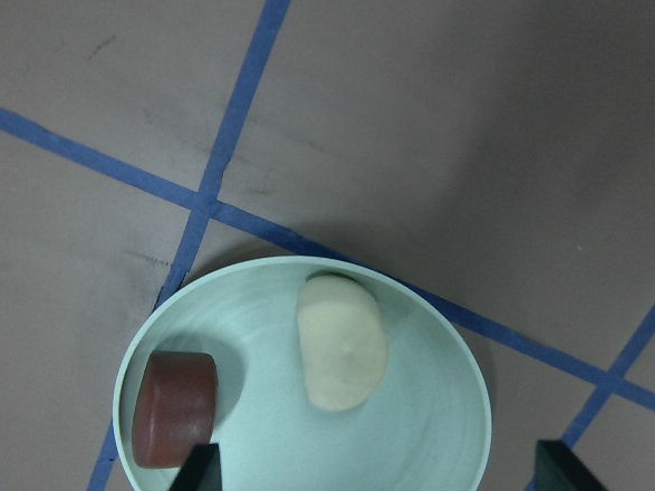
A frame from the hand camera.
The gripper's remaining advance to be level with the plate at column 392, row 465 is 0.134 meters.
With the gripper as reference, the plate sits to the right.
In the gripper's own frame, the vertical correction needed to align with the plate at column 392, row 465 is 0.071 meters down.
